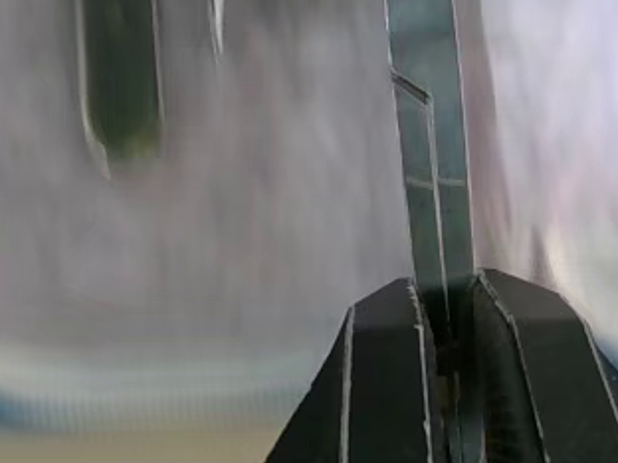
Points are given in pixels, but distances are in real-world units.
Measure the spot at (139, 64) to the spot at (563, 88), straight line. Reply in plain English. The distance is about 5.8 centimetres.
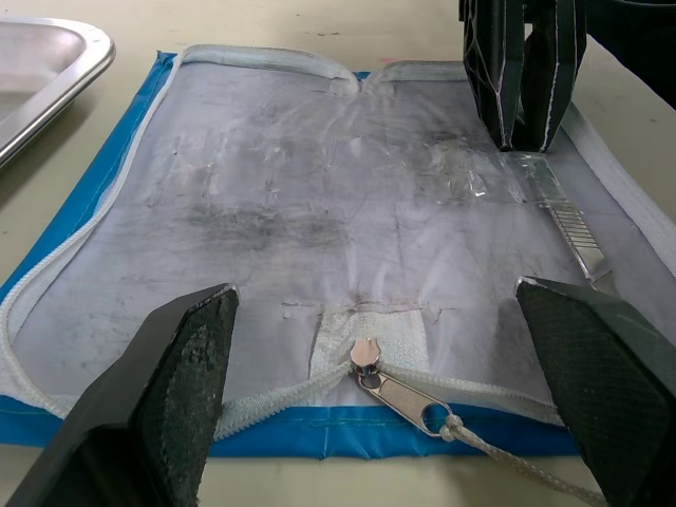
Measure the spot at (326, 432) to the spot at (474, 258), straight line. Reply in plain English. The distance is about 5.9 centimetres.
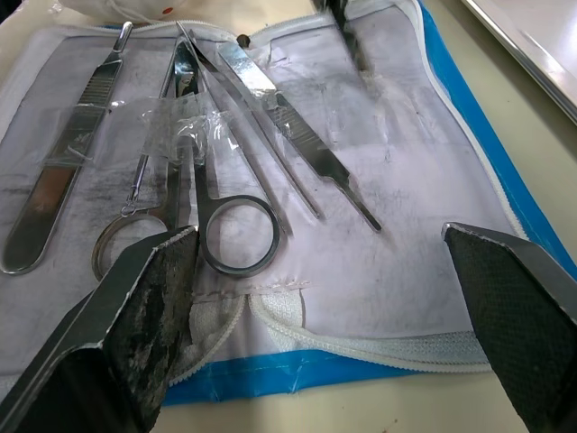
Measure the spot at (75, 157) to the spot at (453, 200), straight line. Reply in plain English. The distance is about 11.3 centimetres.
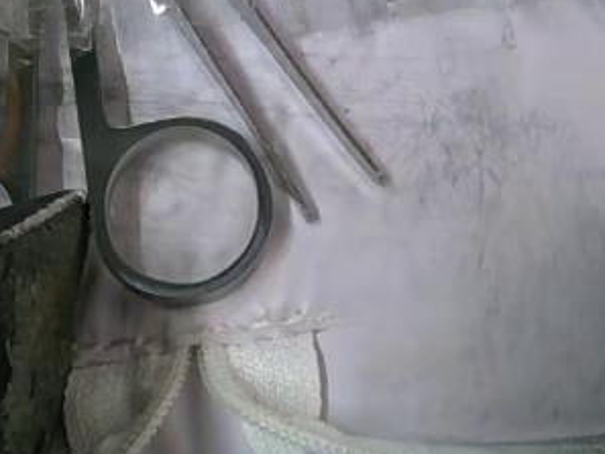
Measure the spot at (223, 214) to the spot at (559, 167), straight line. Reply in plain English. The distance is about 4.0 centimetres.
